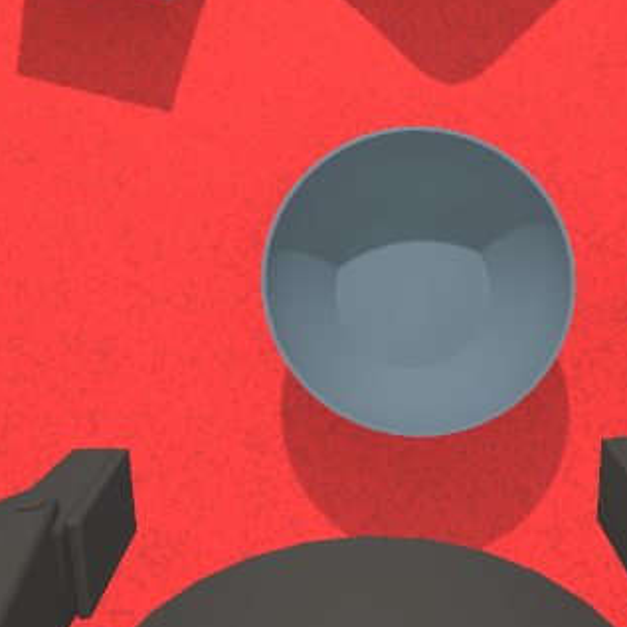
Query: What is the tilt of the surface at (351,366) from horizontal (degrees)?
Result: 48 degrees.
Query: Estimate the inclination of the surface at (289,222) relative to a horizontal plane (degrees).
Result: 64 degrees.
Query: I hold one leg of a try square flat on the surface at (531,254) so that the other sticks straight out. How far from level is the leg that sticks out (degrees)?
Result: 37 degrees.
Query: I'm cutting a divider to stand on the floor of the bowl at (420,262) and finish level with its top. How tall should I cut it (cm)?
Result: 2.4 cm.
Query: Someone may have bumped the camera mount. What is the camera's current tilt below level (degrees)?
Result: 82 degrees.
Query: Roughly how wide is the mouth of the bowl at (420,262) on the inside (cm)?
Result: 7.9 cm.
